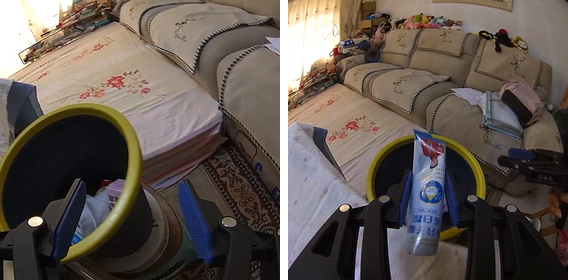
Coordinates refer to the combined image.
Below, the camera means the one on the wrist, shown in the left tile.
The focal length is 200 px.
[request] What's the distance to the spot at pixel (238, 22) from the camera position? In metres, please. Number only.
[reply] 0.734
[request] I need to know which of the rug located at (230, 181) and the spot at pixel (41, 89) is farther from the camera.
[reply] spot at pixel (41, 89)
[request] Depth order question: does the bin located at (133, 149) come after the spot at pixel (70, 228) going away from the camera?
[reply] Yes
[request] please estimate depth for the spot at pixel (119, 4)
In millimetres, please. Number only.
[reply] 1637
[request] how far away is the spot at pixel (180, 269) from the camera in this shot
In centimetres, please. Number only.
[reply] 60.9
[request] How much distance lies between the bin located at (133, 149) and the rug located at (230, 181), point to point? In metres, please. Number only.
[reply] 0.767
